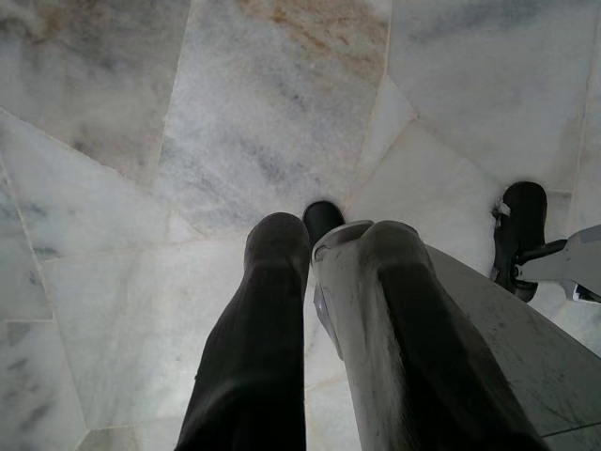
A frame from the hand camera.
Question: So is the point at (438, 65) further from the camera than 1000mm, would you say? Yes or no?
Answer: no

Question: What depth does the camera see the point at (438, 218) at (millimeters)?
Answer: The camera is 622mm from the point at (438, 218).

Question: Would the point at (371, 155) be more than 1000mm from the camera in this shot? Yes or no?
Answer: no

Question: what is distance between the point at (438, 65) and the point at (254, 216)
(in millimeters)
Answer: About 371mm.

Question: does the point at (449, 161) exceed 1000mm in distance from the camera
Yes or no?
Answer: no

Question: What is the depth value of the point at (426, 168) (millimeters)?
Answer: It's about 609mm away.

